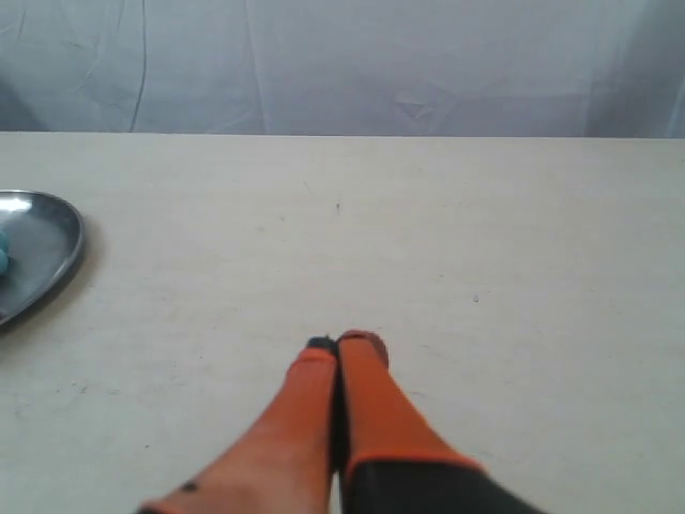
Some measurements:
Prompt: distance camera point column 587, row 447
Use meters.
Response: 0.301m

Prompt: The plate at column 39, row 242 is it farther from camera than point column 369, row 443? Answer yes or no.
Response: yes

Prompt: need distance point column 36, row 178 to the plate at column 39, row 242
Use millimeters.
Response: 165mm

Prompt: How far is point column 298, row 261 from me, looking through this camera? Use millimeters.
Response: 463mm

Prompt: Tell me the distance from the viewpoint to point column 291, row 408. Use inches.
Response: 3.3in

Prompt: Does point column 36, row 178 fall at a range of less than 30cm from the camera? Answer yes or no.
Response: no

